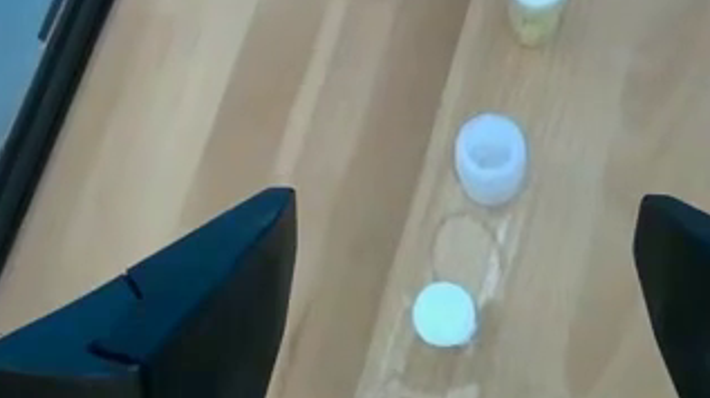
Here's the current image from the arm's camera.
(1) For my lab report, what is the width of the white cap at x=444, y=309?
Solution: Close to 1.0 inches.
(2) How far does the camera sit from the white cap at x=444, y=309?
Solution: About 12.1 inches from the camera.
